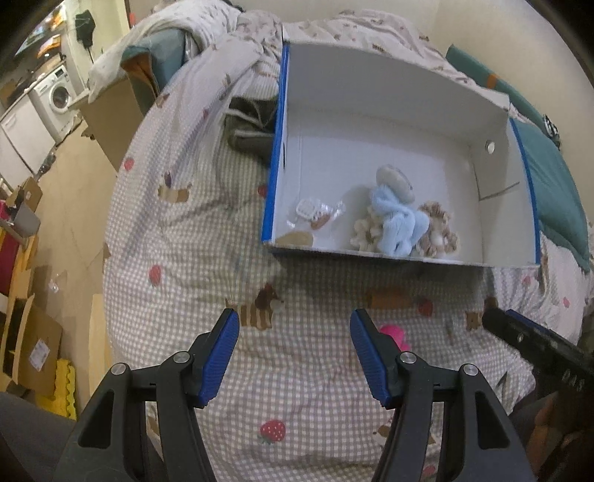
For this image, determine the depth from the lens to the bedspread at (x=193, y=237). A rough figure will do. about 26 cm
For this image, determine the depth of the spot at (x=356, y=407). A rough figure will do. about 17 cm
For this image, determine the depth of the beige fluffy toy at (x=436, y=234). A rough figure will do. about 25 cm
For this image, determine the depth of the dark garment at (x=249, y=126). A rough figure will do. about 32 cm
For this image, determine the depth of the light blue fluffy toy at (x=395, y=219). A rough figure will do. about 21 cm
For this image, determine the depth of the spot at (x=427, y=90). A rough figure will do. about 21 cm
